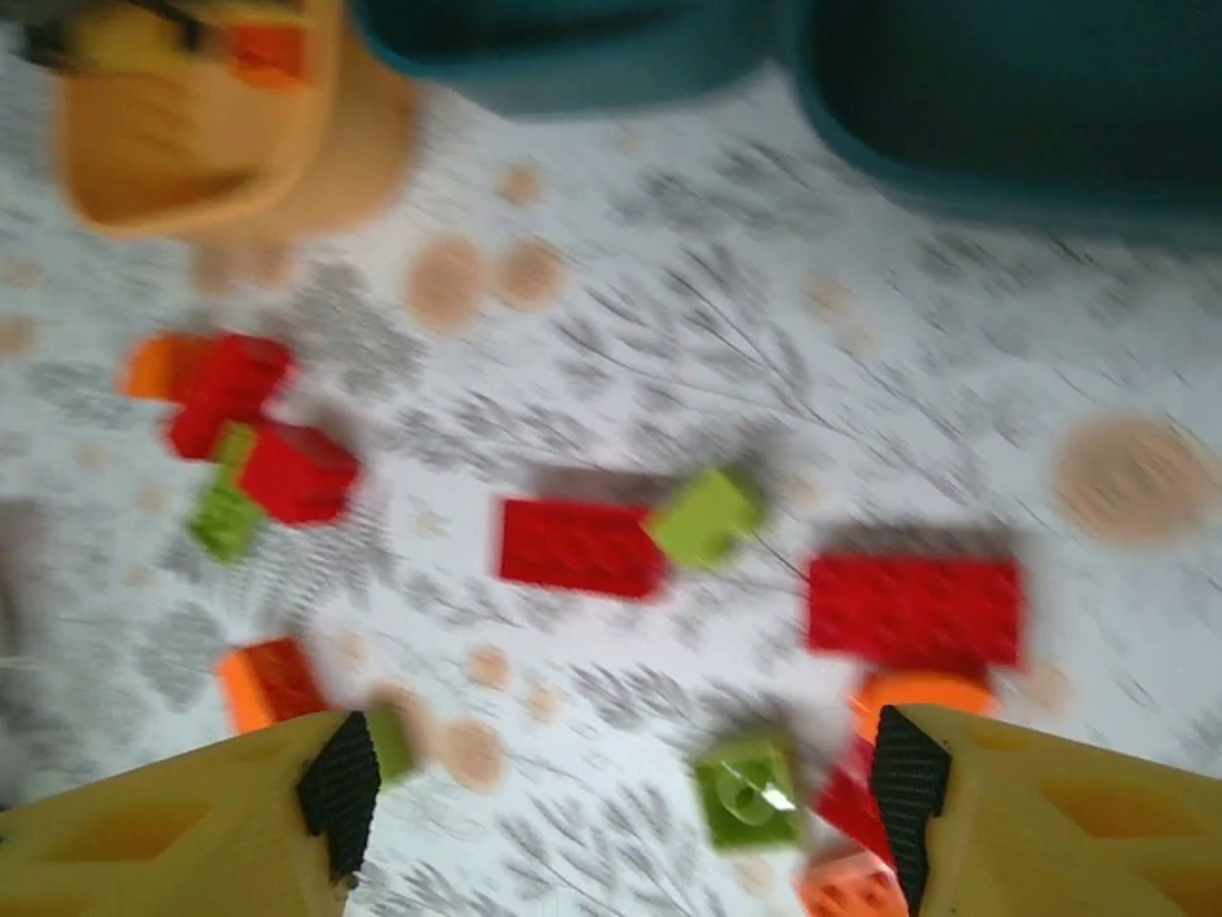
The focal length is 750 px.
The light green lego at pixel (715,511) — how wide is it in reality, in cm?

3.3

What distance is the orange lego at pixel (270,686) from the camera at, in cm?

32.4

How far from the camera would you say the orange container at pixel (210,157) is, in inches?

14.9

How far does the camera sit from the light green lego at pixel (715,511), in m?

0.238

